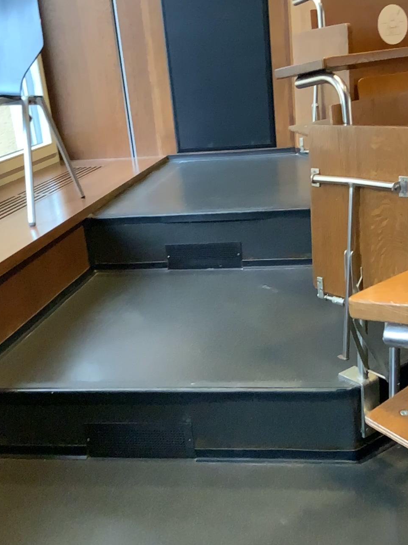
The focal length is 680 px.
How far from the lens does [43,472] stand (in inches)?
72.1

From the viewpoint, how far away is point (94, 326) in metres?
2.23

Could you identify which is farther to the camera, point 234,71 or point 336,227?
point 234,71

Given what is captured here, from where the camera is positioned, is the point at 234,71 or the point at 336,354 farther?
the point at 234,71

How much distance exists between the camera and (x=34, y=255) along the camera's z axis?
7.65 ft

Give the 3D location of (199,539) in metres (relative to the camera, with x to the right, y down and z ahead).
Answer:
(-0.01, 0.60, 1.51)

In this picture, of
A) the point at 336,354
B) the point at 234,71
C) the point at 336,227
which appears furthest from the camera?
the point at 234,71

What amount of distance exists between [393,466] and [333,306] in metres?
0.50

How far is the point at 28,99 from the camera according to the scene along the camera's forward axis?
2593 millimetres

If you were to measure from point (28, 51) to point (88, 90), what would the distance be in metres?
1.42

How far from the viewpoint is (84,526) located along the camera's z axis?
5.24ft

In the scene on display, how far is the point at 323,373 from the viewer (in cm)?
176

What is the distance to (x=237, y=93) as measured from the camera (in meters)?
3.74

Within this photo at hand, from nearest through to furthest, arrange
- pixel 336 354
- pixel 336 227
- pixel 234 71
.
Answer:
pixel 336 227 → pixel 336 354 → pixel 234 71

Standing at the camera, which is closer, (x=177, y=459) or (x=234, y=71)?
(x=177, y=459)

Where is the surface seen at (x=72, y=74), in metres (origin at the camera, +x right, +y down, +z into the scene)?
(-0.74, -1.11, 3.89)

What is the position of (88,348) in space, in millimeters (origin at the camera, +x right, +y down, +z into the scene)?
(-350, 230, 2069)

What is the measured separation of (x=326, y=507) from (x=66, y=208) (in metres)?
1.72

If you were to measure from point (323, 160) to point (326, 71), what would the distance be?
2.79 ft

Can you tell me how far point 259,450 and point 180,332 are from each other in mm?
491

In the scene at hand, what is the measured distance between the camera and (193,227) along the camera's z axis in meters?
2.69

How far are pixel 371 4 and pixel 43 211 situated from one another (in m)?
1.51

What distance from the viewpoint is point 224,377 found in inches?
70.8
